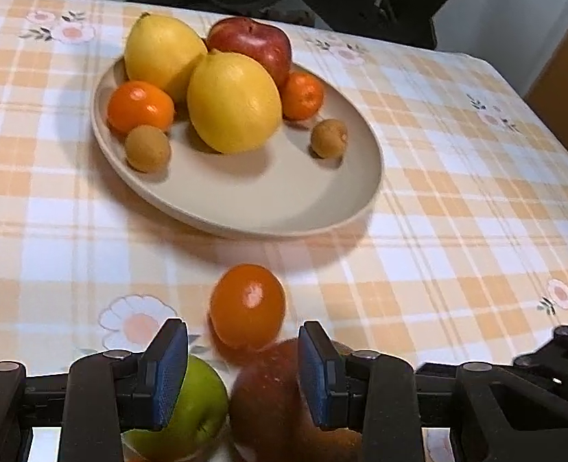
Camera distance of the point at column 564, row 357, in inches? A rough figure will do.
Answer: 8
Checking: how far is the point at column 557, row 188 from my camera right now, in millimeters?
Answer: 470
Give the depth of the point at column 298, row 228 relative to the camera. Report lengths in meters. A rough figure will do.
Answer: 0.30
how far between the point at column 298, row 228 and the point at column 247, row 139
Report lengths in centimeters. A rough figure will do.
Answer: 6
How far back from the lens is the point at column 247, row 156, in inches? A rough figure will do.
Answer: 13
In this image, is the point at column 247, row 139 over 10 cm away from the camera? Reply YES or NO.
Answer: YES
